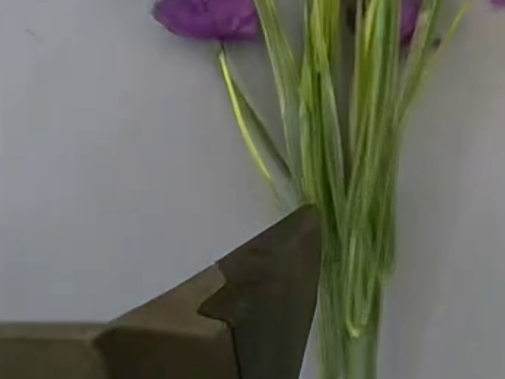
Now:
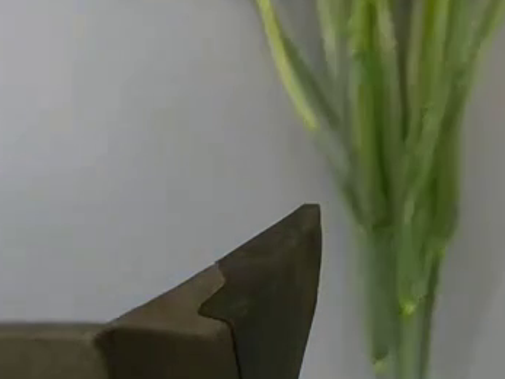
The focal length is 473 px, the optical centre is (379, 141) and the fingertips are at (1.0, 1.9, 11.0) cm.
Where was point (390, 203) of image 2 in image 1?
[338, 239]
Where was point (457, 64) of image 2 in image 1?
[390, 121]
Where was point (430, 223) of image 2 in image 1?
[370, 254]
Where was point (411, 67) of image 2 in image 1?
[351, 125]
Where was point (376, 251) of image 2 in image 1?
[325, 285]
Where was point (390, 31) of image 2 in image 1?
[332, 94]
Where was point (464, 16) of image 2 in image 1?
[393, 84]
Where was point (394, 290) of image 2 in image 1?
[342, 318]
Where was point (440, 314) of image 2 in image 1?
[383, 338]
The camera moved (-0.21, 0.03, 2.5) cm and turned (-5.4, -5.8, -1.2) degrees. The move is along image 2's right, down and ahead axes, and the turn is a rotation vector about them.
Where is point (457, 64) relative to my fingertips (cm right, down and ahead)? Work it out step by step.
In image 1: (390, 121)
Lens distortion: small
Corrected for the turn = (390, 121) rotated by (5.4, 5.8, 1.2) degrees = (439, 76)
Shift in x = 439 − 457 = -18 px
Pixels from centre = 439 − 379 = 60 px
Depth = (focal length × move right − pixels from centre × move ahead) ÷ shift = (473 × (-0.21) − 60 × 2.5) ÷ (-18) = (-99.33 − 150) ÷ (-18) = -249.33 ÷ (-18) = 13.9 cm
Right of the camera = (x − centre x) × depth ÷ focal length = (457 − 379) × 13.9 ÷ 473 = 2.3 cm
Down from the camera = (y − centre y) × depth ÷ focal length = (64 − 141) × 13.9 ÷ 473 = -2.3 cm
From the fingertips = (right, down, depth) − fingertips = (2.3, -2.3, 13.9) − (1.0, 1.9, 11.0) = (1.3, -4.2, 2.9) cm
Would closing now pinch that exact spot? no
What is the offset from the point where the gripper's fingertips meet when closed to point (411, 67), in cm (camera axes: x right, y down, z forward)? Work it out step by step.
In image 1: (351, 125)
Lens distortion: small
Corrected for the turn = (351, 125) rotated by (5.4, 5.8, 1.2) degrees = (400, 80)
Shift in y = 80 − 67 = 13 px
Pixels from centre = 80 − 141 = -61 px
Depth = (focal length × move down − pixels from centre × move ahead) ÷ shift = (473 × 0.03 − (-61) × 2.5) ÷ 13 = (14.19 − (-152.5)) ÷ 13 = 166.69 ÷ 13 = 12.8 cm
Right of the camera = (x − centre x) × depth ÷ focal length = (411 − 379) × 12.8 ÷ 473 = 0.9 cm
Down from the camera = (y − centre y) × depth ÷ focal length = (67 − 141) × 12.8 ÷ 473 = -2.0 cm
From the fingertips = (right, down, depth) − fingertips = (0.9, -2.0, 12.8) − (1.0, 1.9, 11.0) = (-0.1, -3.9, 1.8) cm
Would closing now pinch that exact spot? no
